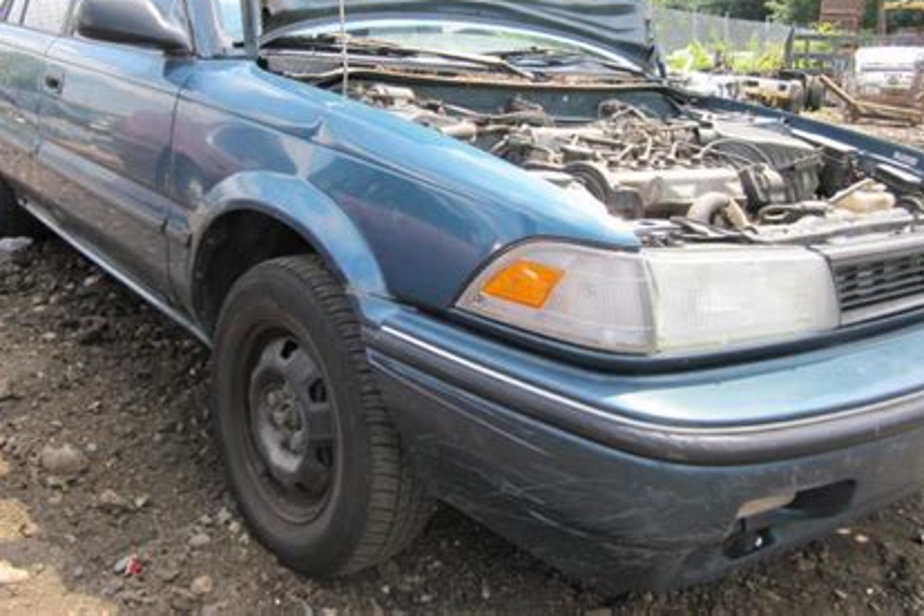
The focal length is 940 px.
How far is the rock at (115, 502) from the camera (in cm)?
259.5
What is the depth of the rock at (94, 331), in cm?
371.1
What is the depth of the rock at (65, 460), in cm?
275.8
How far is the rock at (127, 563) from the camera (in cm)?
233.3
